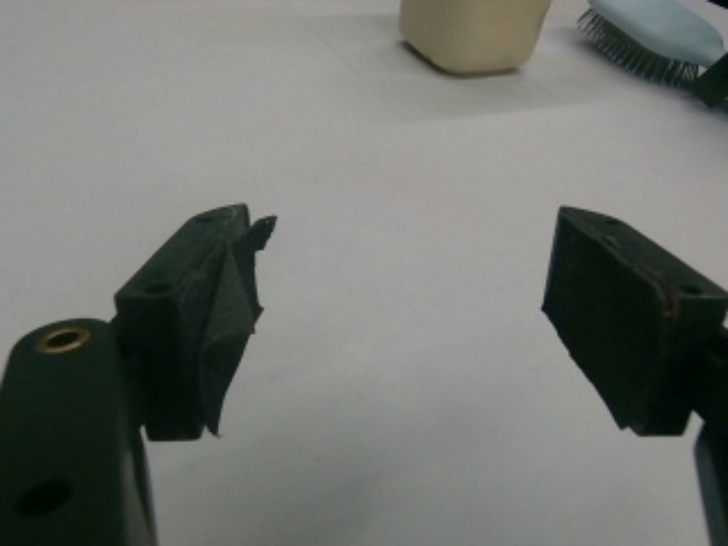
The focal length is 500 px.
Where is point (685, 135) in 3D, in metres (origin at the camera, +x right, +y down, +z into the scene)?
(0.210, -0.090, 0.314)

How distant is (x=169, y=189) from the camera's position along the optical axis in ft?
0.694

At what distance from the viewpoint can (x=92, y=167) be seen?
0.216 meters

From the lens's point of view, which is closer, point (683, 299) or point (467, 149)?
point (683, 299)

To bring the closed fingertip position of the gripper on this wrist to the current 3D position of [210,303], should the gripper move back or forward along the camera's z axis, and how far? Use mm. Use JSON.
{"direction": "back", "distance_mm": 20}

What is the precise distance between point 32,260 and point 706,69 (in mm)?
426

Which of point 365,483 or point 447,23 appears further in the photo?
point 447,23

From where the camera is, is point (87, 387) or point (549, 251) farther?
point (549, 251)

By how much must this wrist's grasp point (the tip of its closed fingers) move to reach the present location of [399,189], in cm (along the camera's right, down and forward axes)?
(0.9, -3.4, 12.4)

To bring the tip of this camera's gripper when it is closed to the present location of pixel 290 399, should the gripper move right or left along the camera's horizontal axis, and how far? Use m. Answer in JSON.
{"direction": "left", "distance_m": 0.030}

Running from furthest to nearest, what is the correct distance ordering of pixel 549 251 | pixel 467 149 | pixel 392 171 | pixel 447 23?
1. pixel 447 23
2. pixel 467 149
3. pixel 392 171
4. pixel 549 251

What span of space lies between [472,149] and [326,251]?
120 mm

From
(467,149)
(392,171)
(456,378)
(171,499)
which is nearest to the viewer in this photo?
(171,499)

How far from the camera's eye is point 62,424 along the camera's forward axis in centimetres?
5.9

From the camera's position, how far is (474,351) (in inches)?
6.59

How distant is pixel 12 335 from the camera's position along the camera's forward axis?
15.1 centimetres

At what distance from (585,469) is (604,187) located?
164 mm

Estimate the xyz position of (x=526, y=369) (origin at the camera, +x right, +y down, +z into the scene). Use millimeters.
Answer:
(55, 32, 164)

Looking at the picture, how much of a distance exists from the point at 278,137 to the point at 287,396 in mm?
151

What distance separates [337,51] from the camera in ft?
1.131

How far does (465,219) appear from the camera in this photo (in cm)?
22.1

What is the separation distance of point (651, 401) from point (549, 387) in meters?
0.084

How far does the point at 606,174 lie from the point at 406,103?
122mm

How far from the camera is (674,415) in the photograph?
0.261 ft

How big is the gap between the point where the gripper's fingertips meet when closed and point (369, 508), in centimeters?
6.8

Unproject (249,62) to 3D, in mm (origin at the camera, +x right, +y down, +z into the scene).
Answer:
(-73, -134, 315)

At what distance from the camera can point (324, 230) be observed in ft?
0.668
